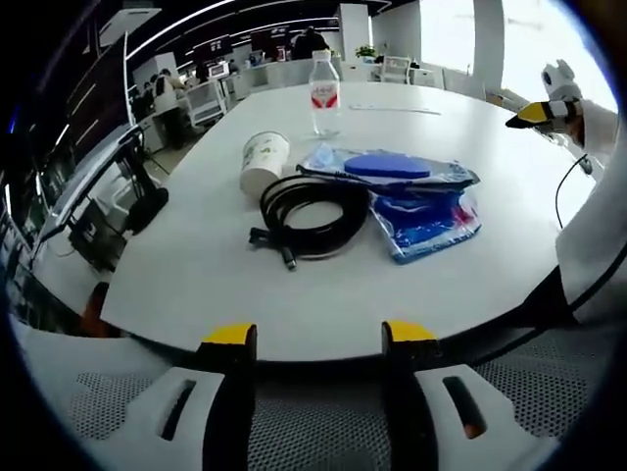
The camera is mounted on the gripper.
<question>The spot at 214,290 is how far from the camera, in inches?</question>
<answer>7.2 in.</answer>
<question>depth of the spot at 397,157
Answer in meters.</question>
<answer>0.256 m.</answer>
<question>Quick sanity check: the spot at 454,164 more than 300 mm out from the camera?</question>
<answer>Nope.</answer>
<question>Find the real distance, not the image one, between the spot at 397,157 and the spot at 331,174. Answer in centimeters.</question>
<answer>10.4 cm.</answer>
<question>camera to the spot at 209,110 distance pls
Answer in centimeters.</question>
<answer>203.2 cm.</answer>
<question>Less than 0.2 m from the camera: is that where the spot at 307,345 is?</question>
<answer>Yep.</answer>
